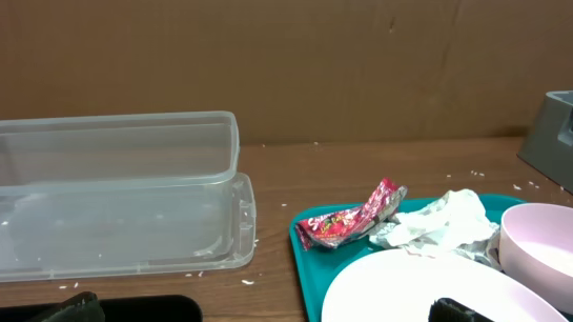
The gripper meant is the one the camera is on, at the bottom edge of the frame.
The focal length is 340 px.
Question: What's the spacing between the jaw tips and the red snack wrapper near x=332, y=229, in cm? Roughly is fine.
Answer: Approx. 28 centimetres.

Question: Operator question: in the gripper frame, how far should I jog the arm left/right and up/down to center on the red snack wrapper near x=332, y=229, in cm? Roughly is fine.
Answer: 7 centimetres right and 13 centimetres down.

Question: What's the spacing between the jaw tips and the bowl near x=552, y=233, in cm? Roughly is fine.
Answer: Approx. 38 centimetres.

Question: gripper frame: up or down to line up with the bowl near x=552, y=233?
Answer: Down.

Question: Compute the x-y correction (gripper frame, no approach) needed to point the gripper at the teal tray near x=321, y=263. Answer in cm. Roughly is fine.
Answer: 6 centimetres right and 15 centimetres down.

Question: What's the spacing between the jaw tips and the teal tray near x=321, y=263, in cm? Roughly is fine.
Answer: Approx. 26 centimetres.

